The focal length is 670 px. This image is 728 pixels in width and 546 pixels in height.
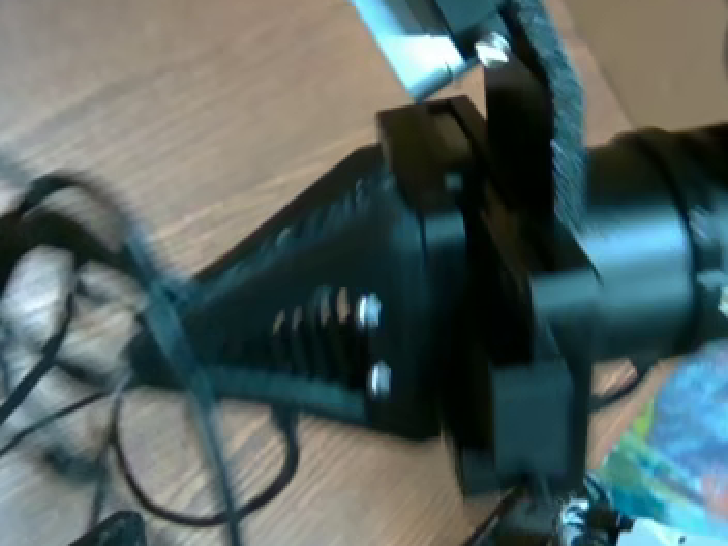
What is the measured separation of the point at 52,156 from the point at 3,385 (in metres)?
0.170

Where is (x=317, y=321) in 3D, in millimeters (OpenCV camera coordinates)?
(-11, 12, 164)

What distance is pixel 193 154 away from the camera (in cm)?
55.5

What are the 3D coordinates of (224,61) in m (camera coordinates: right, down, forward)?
(-0.122, -0.184, 0.596)

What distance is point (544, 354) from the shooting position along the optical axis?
123mm

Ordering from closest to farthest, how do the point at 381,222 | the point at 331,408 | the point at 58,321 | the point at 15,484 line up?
the point at 381,222, the point at 331,408, the point at 15,484, the point at 58,321

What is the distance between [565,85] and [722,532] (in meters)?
1.275

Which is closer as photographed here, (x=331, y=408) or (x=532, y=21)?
(x=532, y=21)

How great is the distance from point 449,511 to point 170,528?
0.831 ft

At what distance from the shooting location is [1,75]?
490 mm

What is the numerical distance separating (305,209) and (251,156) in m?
0.438

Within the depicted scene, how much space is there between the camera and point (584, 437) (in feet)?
0.442

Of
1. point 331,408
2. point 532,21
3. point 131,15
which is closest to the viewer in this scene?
point 532,21

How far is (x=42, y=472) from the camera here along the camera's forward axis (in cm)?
43.3

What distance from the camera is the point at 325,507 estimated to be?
532 millimetres

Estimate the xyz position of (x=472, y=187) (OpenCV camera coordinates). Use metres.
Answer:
(0.025, -0.019, 0.154)

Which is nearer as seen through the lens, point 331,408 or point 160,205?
point 331,408

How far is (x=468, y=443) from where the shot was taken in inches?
5.81

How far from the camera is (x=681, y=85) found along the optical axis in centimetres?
84.7

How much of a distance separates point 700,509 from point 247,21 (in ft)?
3.565

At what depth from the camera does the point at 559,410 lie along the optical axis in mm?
130

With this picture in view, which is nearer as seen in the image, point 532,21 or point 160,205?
point 532,21

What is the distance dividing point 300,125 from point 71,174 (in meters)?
0.210
